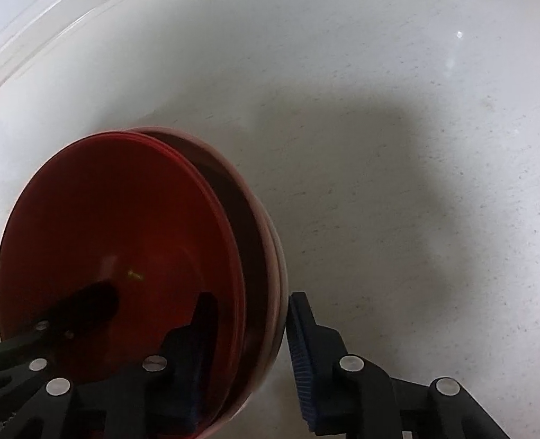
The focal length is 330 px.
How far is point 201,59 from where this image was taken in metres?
0.21

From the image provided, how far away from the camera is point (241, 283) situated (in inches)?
3.31

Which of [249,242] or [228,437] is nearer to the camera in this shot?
[249,242]

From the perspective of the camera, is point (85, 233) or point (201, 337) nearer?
point (201, 337)

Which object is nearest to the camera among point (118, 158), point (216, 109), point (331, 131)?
point (118, 158)

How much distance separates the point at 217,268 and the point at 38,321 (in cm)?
7.9

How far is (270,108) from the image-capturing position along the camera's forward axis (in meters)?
0.19

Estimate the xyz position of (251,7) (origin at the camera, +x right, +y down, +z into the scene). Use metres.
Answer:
(-0.013, -0.172, 0.224)

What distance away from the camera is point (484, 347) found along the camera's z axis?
12.3 centimetres

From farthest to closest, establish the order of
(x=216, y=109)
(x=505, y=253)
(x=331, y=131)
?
(x=216, y=109), (x=331, y=131), (x=505, y=253)

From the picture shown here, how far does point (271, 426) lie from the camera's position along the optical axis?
0.13m

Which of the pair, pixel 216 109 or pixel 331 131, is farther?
pixel 216 109

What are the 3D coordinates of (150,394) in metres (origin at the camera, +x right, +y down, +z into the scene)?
(-0.028, 0.041, 0.065)

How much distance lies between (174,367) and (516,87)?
0.790 feet

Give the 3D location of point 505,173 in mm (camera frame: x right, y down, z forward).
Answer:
(130, -24, 145)

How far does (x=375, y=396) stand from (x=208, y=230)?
3.57 inches

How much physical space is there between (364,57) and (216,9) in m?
0.14

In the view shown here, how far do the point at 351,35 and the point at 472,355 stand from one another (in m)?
0.20

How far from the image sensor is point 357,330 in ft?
0.46

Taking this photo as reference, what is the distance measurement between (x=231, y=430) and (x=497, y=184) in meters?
0.19

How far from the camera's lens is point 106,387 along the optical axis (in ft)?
0.22

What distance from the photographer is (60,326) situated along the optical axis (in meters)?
0.10

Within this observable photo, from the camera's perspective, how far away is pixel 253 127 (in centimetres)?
18.5
